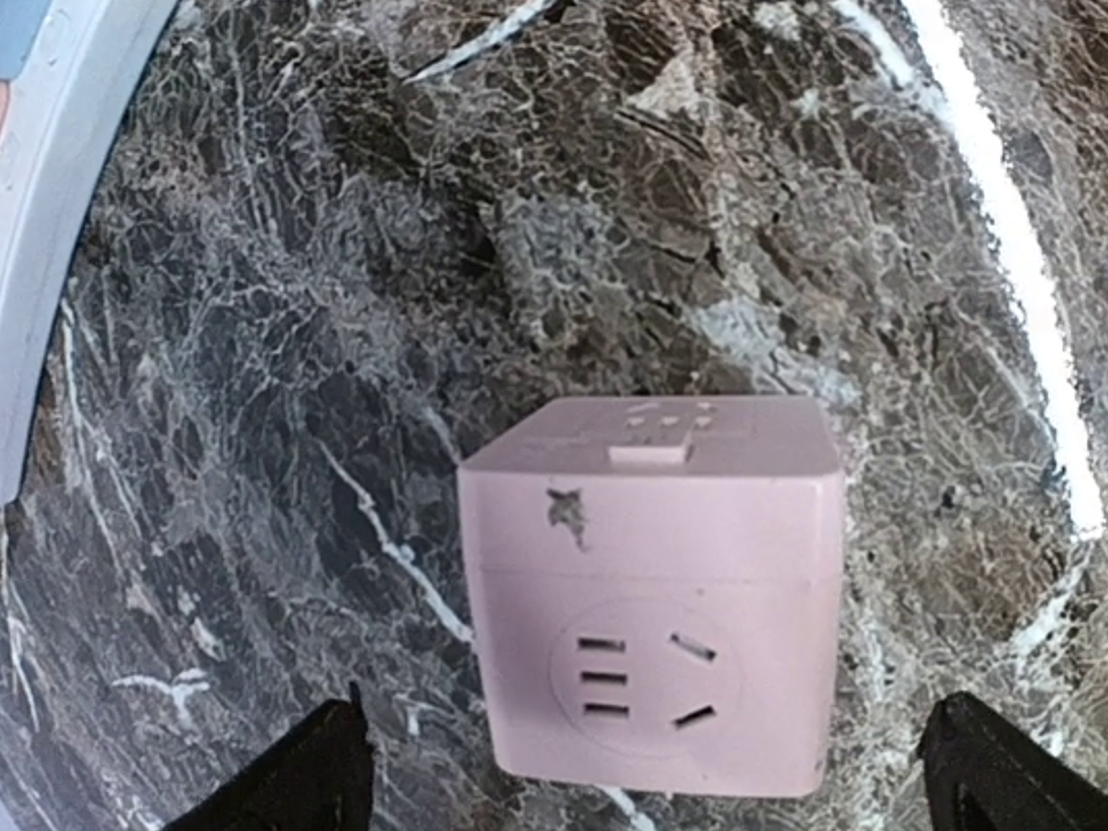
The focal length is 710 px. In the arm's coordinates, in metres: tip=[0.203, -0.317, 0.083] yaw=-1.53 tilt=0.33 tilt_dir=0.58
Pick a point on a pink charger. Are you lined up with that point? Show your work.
Pink charger: pixel (654, 538)
Where the gripper would land: (668, 705)
Offset right in the image: about -0.002 m
Offset up in the image: about 0.029 m
Image right, in the arm's axes = (cos(yaw), sin(yaw)) = (cos(-1.53), sin(-1.53)) = (0.041, -0.999)
Image up, in the arm's axes = (-sin(yaw), cos(yaw)) = (0.999, 0.041)
Move = offset right * image right + offset up * image up = -0.002 * (0.041, -0.999) + 0.029 * (0.999, 0.041) = (0.029, 0.003) m
Target = tip + move = (0.203, -0.317) + (0.029, 0.003) = (0.232, -0.314) m
Length of the move = sqrt(0.029^2 + 0.003^2) = 0.029 m
Lined up (within 0.02 m)? 0.029 >= 0.02, so no
